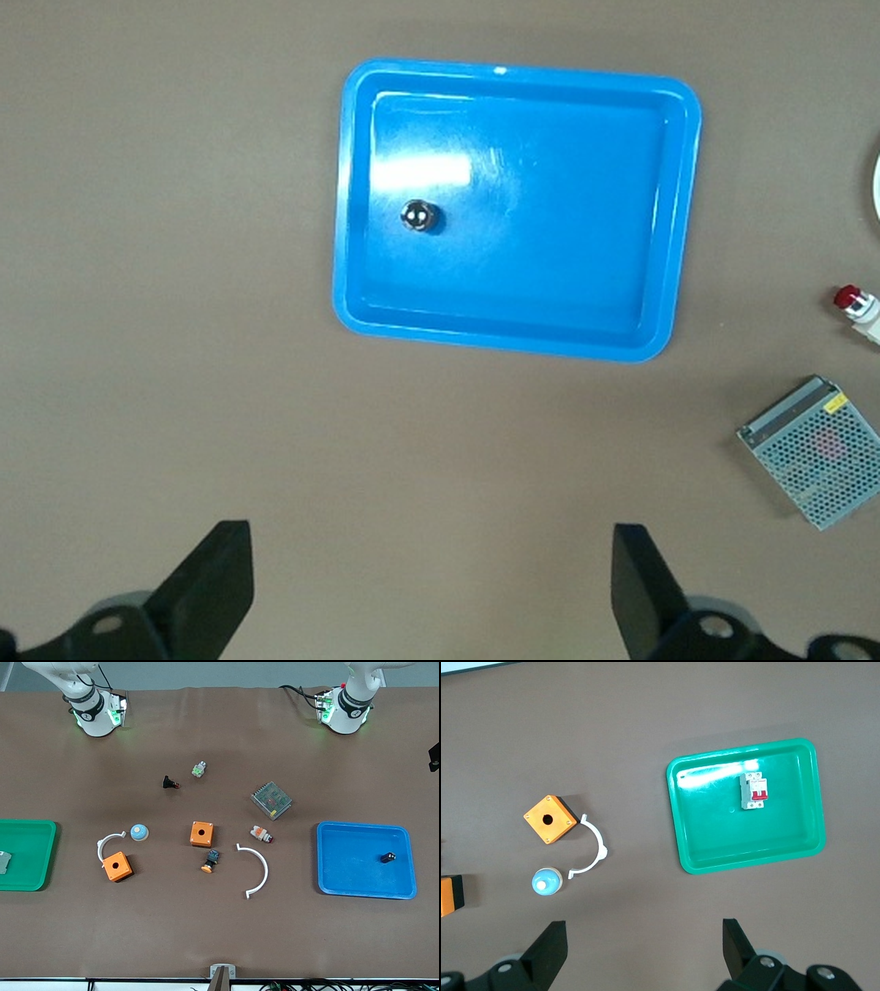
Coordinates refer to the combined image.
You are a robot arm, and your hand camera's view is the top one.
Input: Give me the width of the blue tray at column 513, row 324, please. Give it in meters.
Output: 0.337 m
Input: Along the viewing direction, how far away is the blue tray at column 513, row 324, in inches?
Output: 24.4 in
